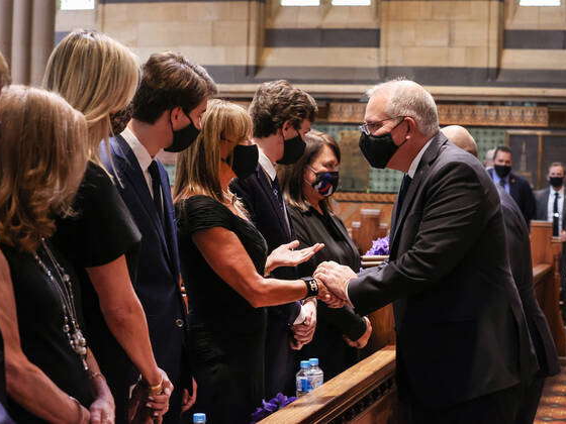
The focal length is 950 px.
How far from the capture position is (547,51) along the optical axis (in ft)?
44.3

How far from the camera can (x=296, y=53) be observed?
14144 millimetres

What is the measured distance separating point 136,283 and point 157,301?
0.08 metres

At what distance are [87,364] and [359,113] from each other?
11582mm

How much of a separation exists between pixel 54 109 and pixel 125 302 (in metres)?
0.55

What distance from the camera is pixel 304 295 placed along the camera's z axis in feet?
11.4

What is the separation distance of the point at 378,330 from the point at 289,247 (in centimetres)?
85

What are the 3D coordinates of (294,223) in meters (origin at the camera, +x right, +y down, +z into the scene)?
(0.05, 0.05, 4.20)

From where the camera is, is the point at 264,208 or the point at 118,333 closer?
the point at 118,333

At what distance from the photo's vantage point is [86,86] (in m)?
2.53

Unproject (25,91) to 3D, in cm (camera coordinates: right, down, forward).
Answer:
(-59, -28, 216)

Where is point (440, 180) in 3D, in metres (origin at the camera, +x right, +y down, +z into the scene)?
(0.52, -0.11, 3.16)

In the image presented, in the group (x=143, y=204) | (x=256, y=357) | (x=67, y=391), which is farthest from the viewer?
(x=256, y=357)

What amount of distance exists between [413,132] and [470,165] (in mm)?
284

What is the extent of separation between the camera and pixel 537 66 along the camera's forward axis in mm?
13422

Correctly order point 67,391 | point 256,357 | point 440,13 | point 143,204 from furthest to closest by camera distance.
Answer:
1. point 440,13
2. point 256,357
3. point 143,204
4. point 67,391

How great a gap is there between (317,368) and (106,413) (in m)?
1.57

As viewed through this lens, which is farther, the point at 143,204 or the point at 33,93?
the point at 143,204

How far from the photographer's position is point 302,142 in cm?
406

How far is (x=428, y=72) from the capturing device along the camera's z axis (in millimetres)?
13554

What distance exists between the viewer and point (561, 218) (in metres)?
11.6

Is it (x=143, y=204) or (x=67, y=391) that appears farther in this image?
(x=143, y=204)

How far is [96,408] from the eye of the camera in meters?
2.20
